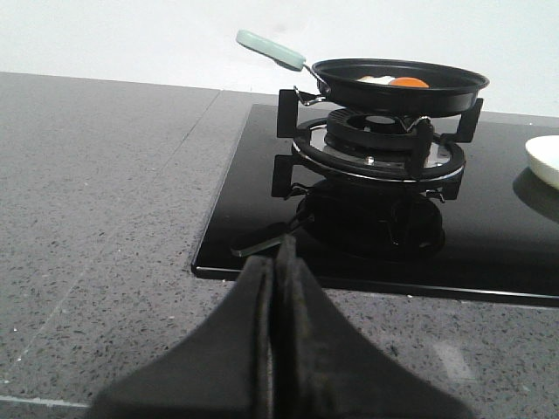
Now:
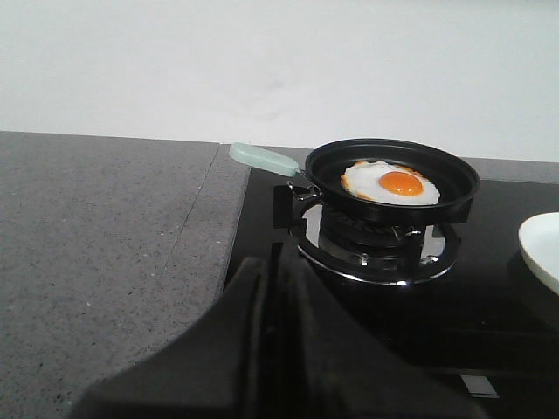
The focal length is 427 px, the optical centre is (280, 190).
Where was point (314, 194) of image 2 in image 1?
[321, 95]
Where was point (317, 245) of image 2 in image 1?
[322, 150]
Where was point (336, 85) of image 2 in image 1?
[339, 29]
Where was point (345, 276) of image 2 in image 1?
[350, 174]
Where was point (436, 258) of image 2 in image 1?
[443, 164]
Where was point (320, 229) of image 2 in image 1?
[324, 142]
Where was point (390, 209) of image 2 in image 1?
[399, 94]
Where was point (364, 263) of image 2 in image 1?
[370, 163]
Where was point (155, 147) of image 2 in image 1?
[155, 89]
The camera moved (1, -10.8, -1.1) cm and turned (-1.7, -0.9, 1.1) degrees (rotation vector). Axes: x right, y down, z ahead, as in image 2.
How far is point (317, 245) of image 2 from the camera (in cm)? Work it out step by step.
Match in image 1: (322, 150)
Lens distortion: small
Corrected for the turn = (322, 150) rotated by (1.7, 0.9, -1.1) degrees = (328, 136)
Parallax in y = 136 - 245 = -109 px
Pixels from centre = 136 - 190 = -54 px
Depth = (focal length × move down - pixels from centre × move ahead) / parallax = (427 × (-10.8) - (-54) × (-1.1)) / (-109) = (-4611.6 - 59.4) / (-109) = -4671 / (-109) = 42.9 cm
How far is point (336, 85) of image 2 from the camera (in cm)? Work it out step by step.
Match in image 1: (339, 29)
Lens distortion: small
Corrected for the turn = (339, 29) rotated by (1.7, 0.9, -1.1) degrees = (343, 13)
Parallax in y = 13 - 85 = -72 px
Pixels from centre = 13 - 190 = -177 px
Depth = (focal length × move down - pixels from centre × move ahead) / parallax = (427 × (-10.8) - (-177) × (-1.1)) / (-72) = (-4611.6 - 194.7) / (-72) = -4806.3 / (-72) = 66.8 cm
